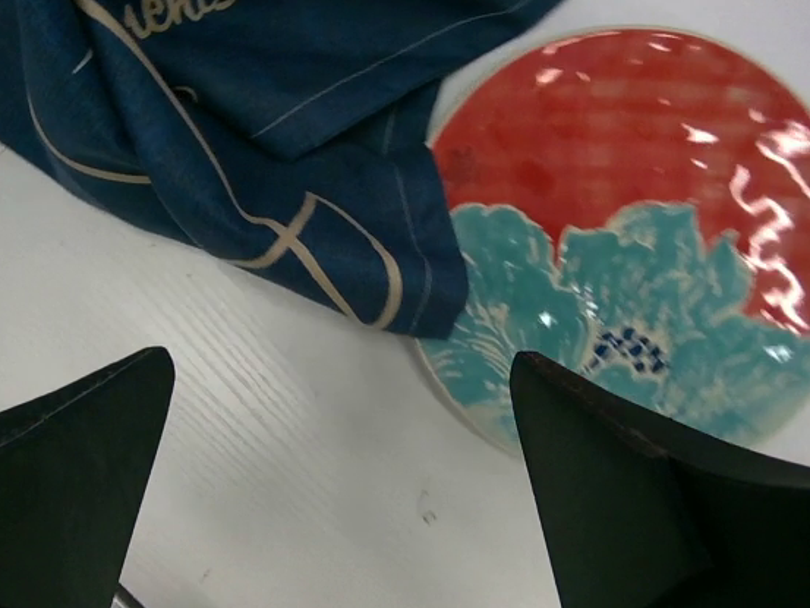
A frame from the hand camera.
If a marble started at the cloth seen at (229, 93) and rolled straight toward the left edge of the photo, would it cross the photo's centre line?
no
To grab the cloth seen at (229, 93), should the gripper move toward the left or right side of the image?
left
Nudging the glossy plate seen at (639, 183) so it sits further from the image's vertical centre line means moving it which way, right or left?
right
